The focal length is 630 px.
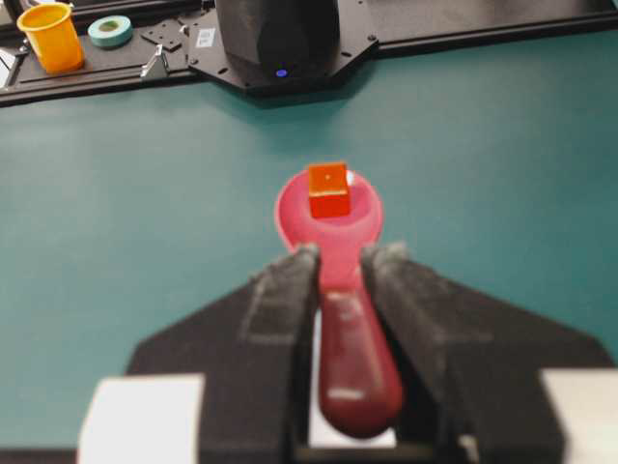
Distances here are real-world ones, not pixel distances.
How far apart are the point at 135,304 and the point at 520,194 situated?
0.323m

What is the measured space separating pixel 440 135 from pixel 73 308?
352 millimetres

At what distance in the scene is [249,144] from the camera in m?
0.598

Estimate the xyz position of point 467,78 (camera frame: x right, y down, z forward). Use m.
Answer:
(0.166, -0.165, 0.639)

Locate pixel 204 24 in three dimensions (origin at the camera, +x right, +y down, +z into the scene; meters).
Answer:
(-0.116, -0.250, 0.725)

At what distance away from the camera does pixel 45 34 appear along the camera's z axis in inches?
27.39

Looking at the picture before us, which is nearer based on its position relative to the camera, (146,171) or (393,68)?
(146,171)

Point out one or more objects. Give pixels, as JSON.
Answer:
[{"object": "red block", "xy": [328, 189]}]

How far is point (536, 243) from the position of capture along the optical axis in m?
0.483

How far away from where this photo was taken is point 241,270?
1.613ft

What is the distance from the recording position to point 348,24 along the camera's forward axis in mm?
691

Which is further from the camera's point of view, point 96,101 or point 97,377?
point 96,101

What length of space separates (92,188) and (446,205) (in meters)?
0.317

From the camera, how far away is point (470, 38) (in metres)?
0.673

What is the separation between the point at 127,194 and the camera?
56.5 centimetres

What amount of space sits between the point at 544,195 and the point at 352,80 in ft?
0.786

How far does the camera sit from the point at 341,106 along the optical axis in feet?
2.053

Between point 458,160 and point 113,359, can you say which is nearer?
point 113,359
